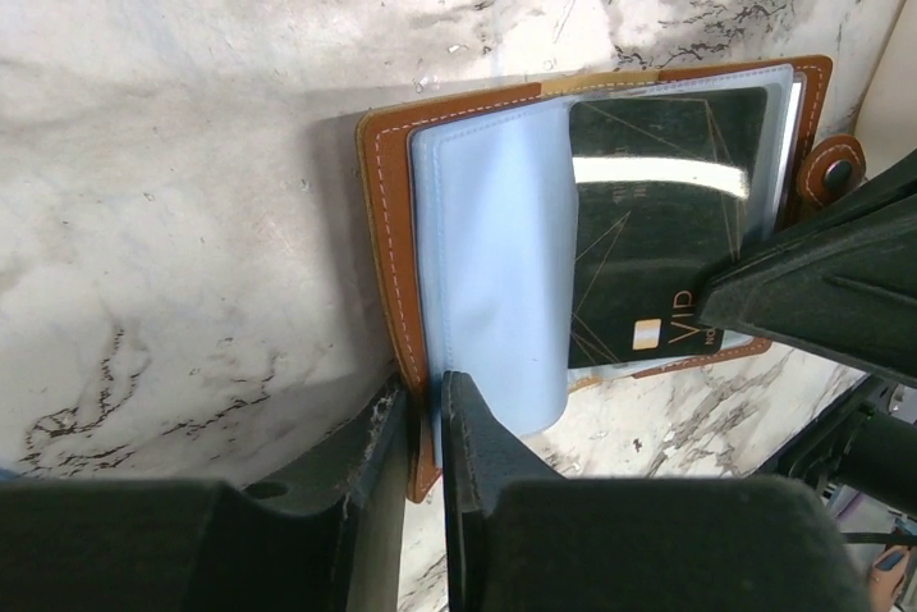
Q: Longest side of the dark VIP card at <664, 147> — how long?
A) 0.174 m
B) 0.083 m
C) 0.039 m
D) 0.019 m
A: B
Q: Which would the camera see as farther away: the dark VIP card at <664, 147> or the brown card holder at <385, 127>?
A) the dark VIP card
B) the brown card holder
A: A
